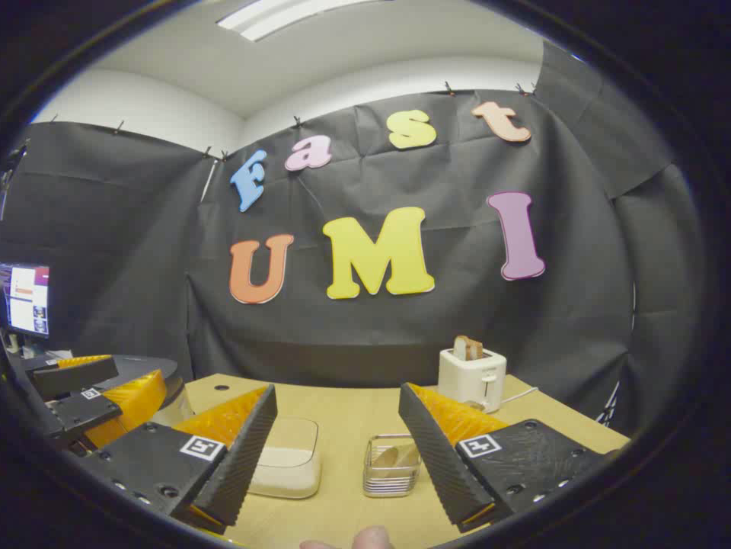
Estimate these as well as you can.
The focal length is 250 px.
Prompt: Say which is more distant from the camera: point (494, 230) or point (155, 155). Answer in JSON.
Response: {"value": "point (155, 155)"}

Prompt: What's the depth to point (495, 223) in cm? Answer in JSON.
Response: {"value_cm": 70.7}

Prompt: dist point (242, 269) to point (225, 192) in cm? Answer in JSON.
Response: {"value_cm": 56.0}

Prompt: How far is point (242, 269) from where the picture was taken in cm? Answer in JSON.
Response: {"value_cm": 97.0}

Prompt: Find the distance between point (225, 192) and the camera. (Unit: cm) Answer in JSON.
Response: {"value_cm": 112.9}

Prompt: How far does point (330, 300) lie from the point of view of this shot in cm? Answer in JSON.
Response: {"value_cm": 83.0}

